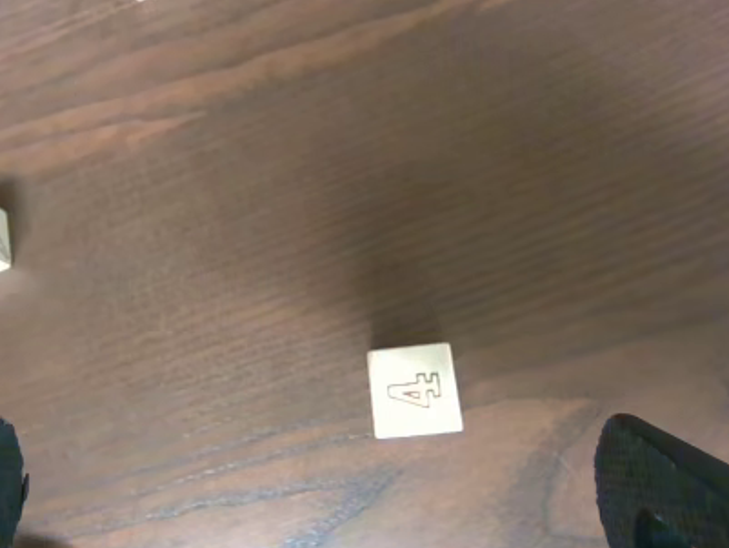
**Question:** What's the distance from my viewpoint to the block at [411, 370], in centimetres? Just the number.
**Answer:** 20.6

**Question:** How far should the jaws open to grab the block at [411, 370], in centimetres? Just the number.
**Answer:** 2.9

